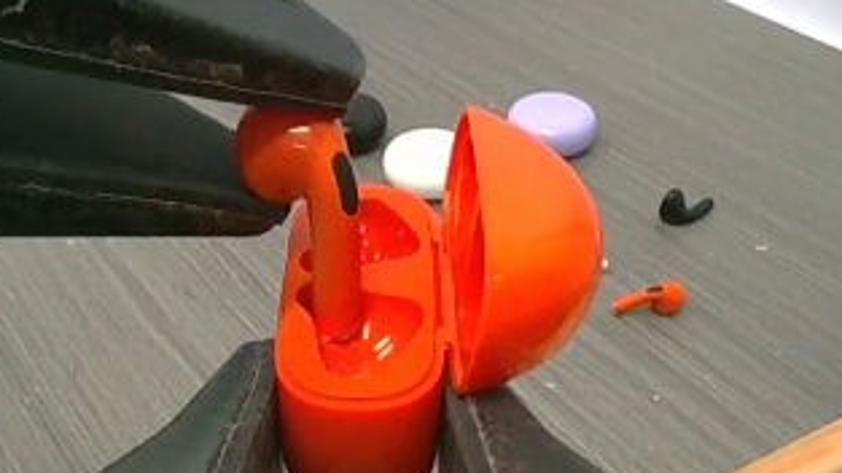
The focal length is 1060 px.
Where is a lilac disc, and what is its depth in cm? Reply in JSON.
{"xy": [547, 108], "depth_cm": 57.6}
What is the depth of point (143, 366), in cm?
44.4
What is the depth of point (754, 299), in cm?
47.5
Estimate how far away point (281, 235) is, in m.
0.518
